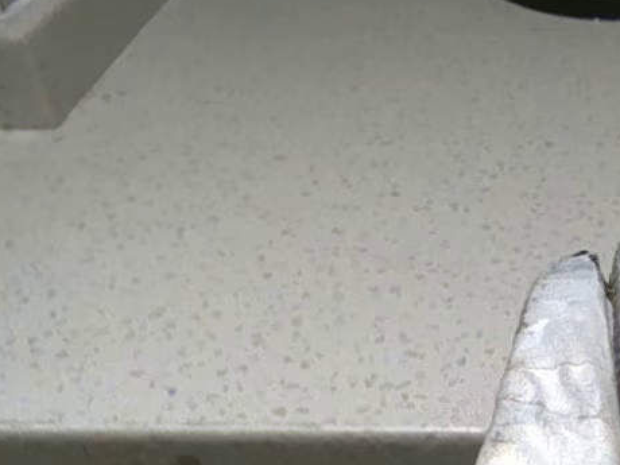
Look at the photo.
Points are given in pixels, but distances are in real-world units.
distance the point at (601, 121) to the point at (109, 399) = 22.9 cm.
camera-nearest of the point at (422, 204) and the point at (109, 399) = The point at (109, 399).
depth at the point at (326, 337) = 27.4 cm.
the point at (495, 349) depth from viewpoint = 25.8 cm.
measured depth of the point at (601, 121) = 36.9 cm.
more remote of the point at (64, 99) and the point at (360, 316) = The point at (64, 99).
